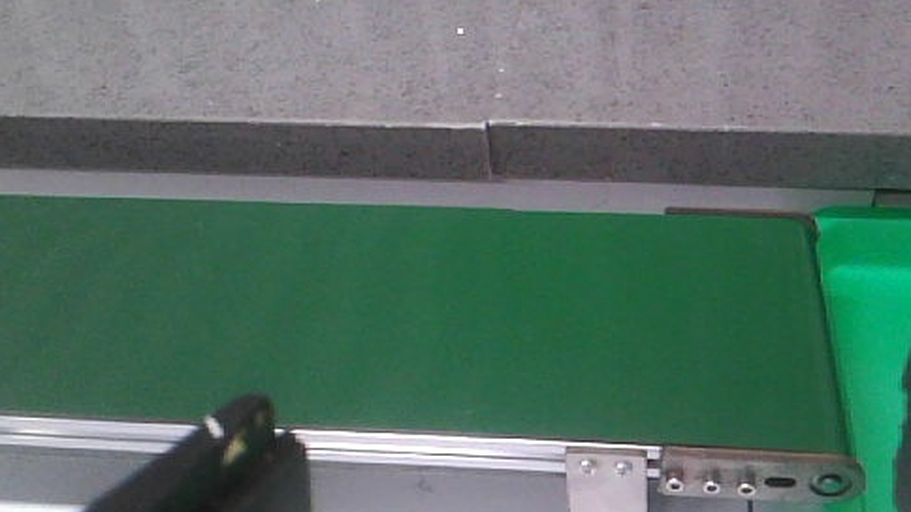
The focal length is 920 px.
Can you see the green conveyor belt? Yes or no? yes
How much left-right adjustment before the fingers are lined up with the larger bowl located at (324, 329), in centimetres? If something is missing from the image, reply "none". none
